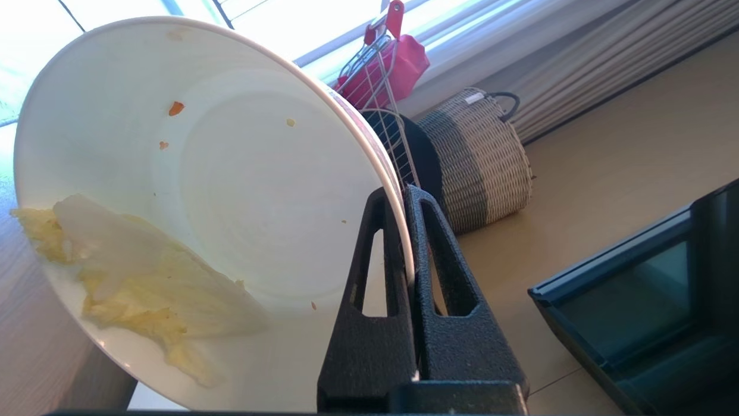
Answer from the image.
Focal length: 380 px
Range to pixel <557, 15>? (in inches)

55.5 in

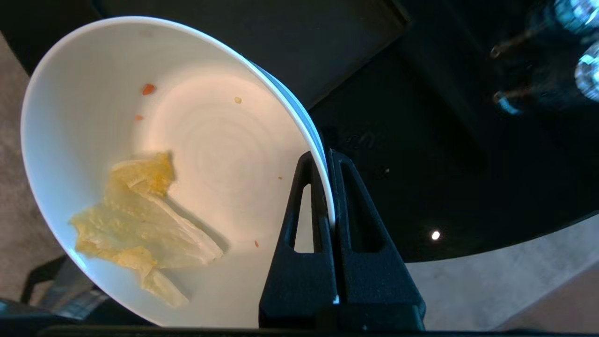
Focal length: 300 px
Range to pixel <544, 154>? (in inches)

12.9 in

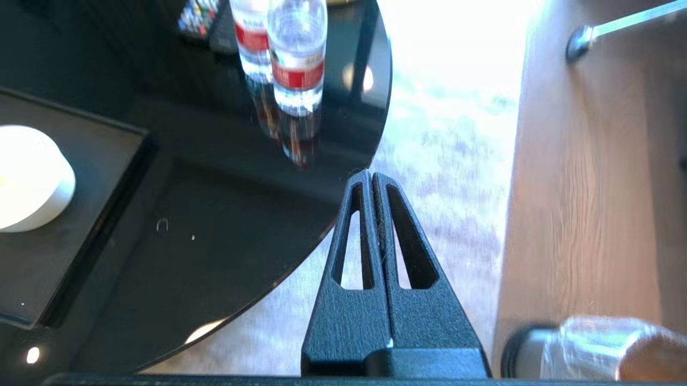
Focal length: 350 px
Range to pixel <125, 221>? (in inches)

16.3 in

